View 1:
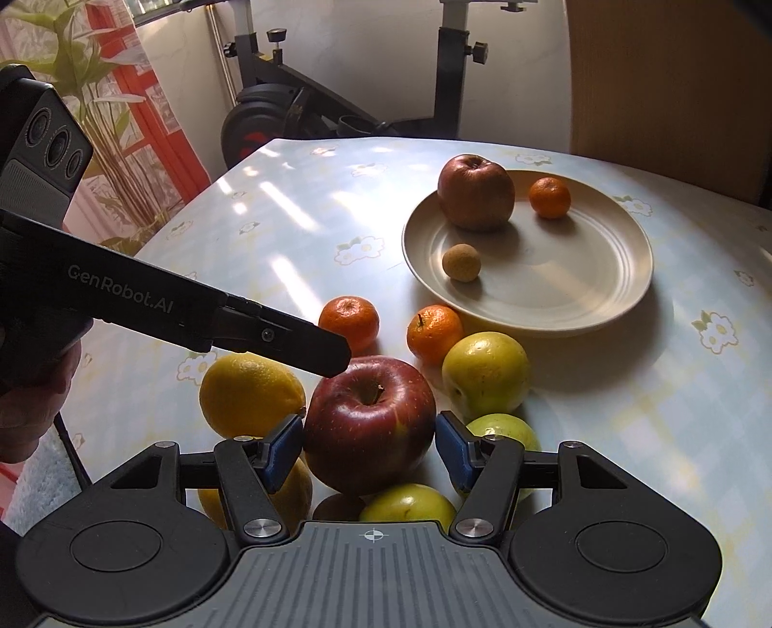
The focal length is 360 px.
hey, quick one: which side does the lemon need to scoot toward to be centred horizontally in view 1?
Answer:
right
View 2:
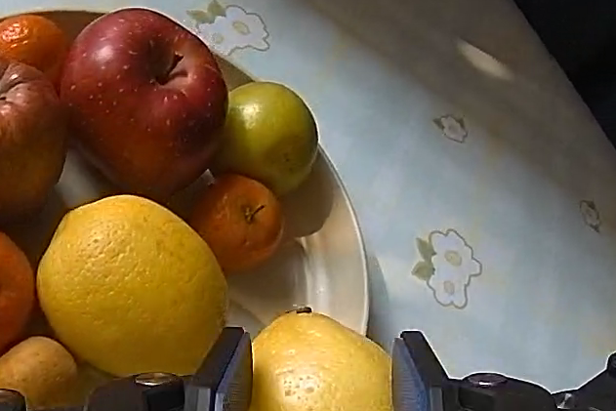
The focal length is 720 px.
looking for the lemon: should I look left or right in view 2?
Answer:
left
